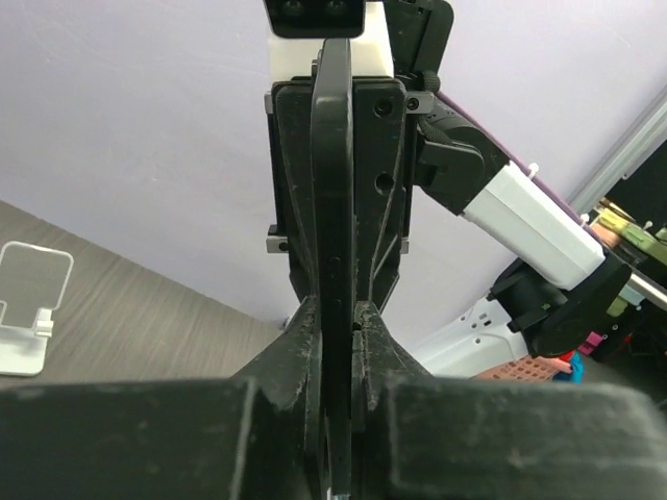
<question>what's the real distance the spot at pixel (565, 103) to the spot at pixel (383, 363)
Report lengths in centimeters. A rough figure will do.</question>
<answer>The spot at pixel (565, 103) and the spot at pixel (383, 363) sit about 71 cm from each other.</answer>
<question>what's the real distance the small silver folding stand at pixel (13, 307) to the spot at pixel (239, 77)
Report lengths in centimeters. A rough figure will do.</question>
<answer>The small silver folding stand at pixel (13, 307) and the spot at pixel (239, 77) sit about 41 cm from each other.</answer>
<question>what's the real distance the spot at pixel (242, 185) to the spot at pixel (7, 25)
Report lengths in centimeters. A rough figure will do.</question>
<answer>The spot at pixel (242, 185) and the spot at pixel (7, 25) sit about 37 cm from each other.</answer>
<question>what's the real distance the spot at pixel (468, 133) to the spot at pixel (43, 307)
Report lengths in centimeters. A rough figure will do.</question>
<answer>The spot at pixel (468, 133) and the spot at pixel (43, 307) sit about 48 cm from each other.</answer>
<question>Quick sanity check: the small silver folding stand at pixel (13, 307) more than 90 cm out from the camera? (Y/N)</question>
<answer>N</answer>
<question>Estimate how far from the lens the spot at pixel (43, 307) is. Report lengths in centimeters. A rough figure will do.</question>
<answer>The distance from the camera to the spot at pixel (43, 307) is 50 cm.</answer>
